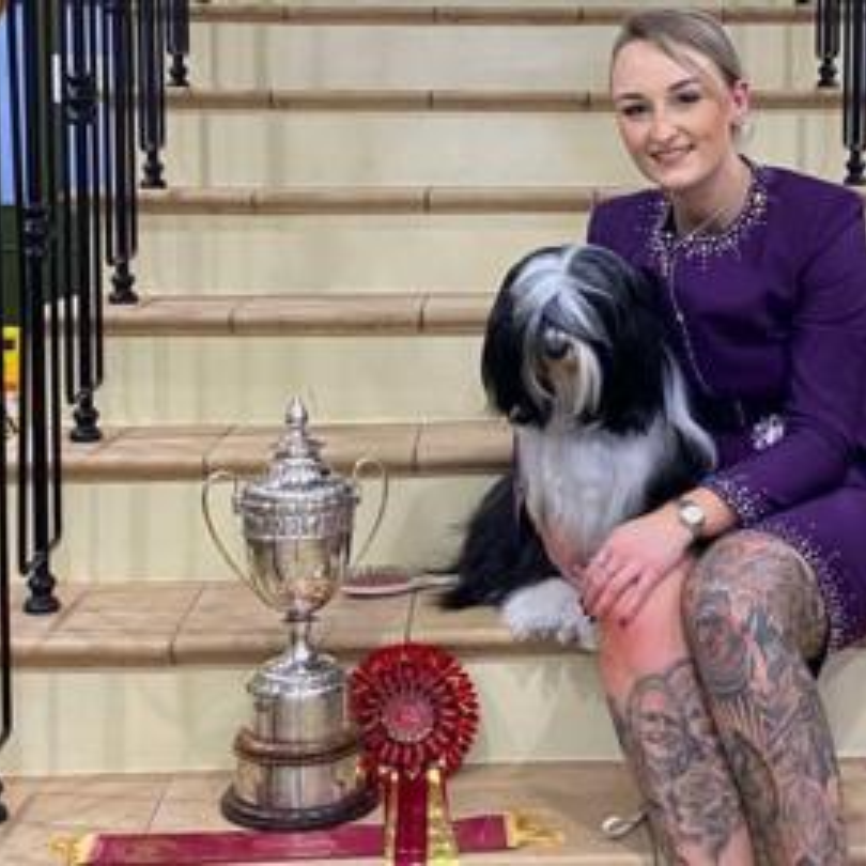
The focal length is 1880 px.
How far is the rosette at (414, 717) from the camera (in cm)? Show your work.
Edge pixels: (410, 642), (410, 776)
True span ≈ 16.5 cm
Span in the image = 776 - 642 = 134 px
Depth = focal length × true span / span in the image = 1880 × 16.5 / 134 = 231.5 cm
